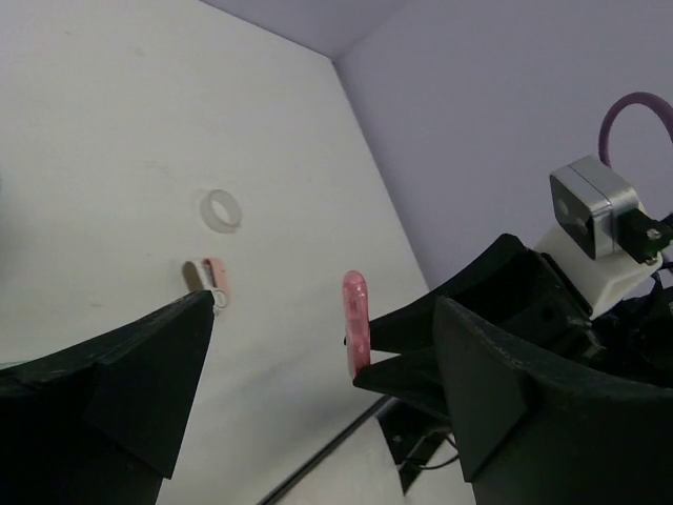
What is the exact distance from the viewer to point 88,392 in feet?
0.251

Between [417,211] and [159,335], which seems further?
[417,211]

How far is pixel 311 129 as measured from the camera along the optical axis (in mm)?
781

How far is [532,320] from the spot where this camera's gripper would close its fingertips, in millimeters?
129

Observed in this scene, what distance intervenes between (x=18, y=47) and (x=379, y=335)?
1.480 feet

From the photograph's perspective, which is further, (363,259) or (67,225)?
(363,259)

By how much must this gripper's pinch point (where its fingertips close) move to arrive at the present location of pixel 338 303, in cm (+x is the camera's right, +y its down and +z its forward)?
(0.8, 5.7, 49.8)

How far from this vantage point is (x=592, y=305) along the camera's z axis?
0.220 m

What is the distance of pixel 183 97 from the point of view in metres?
0.554

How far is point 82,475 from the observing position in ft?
0.251

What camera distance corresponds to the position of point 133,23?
0.532m

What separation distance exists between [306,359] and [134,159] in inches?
12.69

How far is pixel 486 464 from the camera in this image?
9.3 cm

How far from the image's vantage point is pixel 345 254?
0.713 metres

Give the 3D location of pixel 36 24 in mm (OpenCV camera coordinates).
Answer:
(-315, -243, 429)

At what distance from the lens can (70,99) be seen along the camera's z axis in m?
0.427

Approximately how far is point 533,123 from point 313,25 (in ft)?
1.562

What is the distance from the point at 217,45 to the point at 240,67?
47mm

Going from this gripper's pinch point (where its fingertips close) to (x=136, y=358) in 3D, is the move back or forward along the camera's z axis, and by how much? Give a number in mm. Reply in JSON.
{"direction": "back", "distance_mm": 56}

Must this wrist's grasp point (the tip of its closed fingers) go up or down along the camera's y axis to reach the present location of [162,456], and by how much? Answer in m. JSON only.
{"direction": "down", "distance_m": 0.036}

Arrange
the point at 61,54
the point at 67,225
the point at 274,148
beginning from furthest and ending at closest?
the point at 274,148
the point at 61,54
the point at 67,225

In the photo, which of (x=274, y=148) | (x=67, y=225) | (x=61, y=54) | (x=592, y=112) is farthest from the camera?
(x=592, y=112)

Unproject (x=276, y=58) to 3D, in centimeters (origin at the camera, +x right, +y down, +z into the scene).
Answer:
(-11.4, -37.4, 77.5)

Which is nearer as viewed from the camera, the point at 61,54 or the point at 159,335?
the point at 159,335

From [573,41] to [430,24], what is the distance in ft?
0.920

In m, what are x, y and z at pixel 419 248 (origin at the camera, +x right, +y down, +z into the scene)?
(0.188, -0.017, 0.945)

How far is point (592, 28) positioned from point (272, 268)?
686 mm
